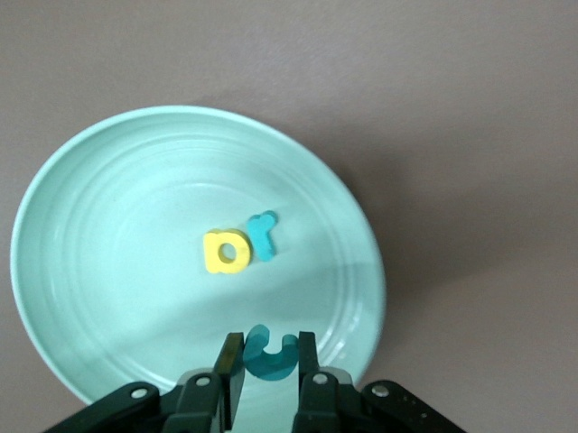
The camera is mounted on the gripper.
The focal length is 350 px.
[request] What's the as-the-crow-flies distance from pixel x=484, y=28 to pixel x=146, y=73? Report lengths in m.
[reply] I get 0.168 m.
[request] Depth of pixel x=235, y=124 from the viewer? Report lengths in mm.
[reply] Approximately 160 mm.
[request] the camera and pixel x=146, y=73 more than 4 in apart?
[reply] Yes
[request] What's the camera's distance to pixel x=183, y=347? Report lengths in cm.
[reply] Close to 21.5 cm.
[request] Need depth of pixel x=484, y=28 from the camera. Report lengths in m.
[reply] About 0.165 m.
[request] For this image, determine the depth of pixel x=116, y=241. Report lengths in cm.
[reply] 19.8 cm or so.
